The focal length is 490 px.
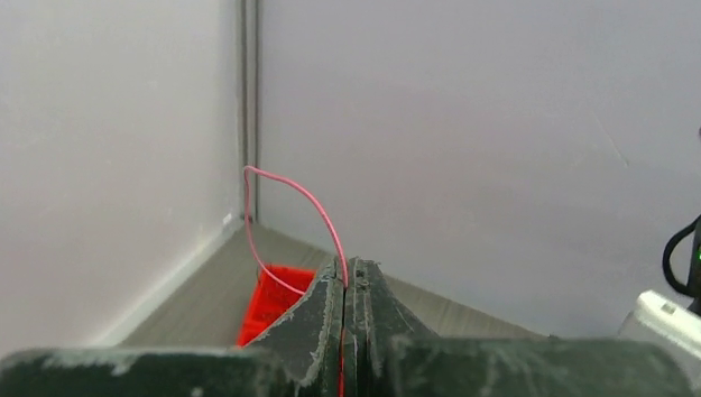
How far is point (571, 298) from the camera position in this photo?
78.7 cm

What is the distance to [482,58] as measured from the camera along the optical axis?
2.174 ft

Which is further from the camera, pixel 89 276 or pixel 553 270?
pixel 553 270

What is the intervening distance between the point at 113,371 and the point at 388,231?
33.27 inches

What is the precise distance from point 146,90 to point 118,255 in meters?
0.23

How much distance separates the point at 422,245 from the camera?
857mm

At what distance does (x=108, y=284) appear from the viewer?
680mm

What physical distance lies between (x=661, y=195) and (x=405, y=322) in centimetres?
69.8

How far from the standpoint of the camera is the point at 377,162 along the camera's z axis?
814 millimetres

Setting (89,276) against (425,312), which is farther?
(425,312)

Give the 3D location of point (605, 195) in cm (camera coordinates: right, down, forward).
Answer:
(36.5, -0.4, 68.3)

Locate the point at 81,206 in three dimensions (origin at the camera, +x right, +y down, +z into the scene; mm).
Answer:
(-328, 10, 595)

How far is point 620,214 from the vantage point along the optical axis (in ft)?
2.26

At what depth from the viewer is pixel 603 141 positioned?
2.132 ft

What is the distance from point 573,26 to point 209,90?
525mm

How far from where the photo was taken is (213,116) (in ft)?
2.58

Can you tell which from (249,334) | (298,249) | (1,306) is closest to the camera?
(1,306)

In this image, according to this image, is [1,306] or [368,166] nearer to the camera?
[1,306]

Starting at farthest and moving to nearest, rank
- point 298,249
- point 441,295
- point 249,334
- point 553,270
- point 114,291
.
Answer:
point 298,249
point 441,295
point 553,270
point 114,291
point 249,334

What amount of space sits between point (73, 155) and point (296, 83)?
14.23 inches

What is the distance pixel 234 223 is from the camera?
0.94 meters

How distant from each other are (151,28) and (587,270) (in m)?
0.71

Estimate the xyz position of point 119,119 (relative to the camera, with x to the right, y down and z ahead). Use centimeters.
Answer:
(-28.8, -9.8, 61.0)
